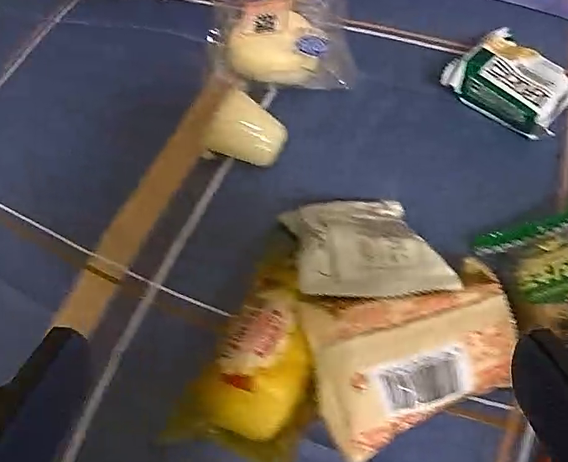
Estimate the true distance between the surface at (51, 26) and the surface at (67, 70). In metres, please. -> 0.081
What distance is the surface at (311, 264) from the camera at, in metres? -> 0.207
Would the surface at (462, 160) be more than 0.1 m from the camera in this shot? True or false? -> true
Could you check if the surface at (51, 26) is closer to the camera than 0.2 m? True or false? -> false
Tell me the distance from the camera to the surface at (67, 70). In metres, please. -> 0.370
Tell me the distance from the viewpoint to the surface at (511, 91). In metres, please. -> 0.271
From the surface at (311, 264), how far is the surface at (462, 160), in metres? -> 0.131
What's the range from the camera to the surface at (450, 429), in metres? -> 0.214
